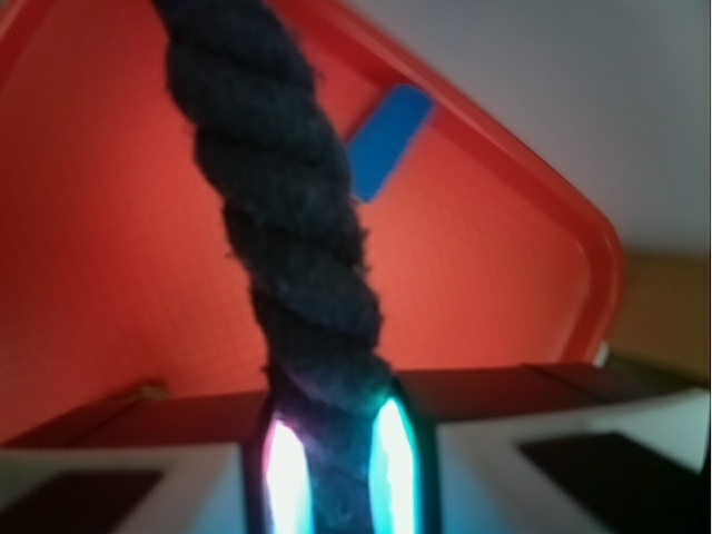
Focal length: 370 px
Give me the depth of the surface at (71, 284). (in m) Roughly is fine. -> about 0.16 meters
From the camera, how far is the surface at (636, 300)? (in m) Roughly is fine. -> about 0.24 meters
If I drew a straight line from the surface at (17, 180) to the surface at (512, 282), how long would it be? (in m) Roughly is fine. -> about 0.27 meters
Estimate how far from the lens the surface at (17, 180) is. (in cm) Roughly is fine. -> about 15 centimeters
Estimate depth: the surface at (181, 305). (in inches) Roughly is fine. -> about 7 inches
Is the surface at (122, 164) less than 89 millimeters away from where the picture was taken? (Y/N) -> N
